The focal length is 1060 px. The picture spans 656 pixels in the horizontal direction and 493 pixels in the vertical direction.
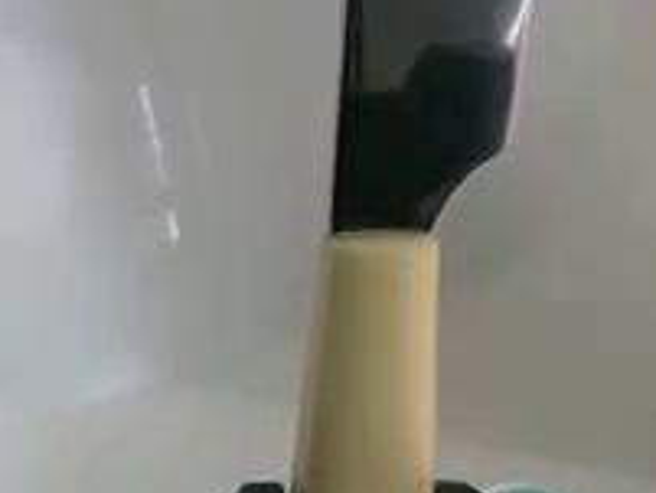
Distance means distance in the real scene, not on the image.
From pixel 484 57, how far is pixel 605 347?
3.50 inches

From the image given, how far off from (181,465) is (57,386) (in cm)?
2.6

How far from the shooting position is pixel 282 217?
0.183 metres

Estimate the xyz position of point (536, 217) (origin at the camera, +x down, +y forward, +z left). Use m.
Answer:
(-0.005, 0.185, -0.035)

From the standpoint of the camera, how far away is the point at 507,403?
172 millimetres

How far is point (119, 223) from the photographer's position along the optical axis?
0.569 ft

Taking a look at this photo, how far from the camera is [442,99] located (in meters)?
0.097

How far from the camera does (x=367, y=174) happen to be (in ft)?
0.323

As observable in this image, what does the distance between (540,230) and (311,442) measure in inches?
3.72

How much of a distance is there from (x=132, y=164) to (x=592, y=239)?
0.250 ft

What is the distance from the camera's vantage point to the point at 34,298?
17.3cm

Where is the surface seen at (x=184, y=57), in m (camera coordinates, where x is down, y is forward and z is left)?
(-0.028, 0.166, 0.022)

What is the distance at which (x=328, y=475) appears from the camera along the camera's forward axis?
9.9cm

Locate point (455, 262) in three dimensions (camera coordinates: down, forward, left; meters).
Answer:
(0.003, 0.188, -0.022)

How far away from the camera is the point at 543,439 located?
0.545ft

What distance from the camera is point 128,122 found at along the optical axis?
0.167 meters

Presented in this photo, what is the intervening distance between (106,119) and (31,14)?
0.063 feet

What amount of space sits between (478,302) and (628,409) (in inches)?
1.28
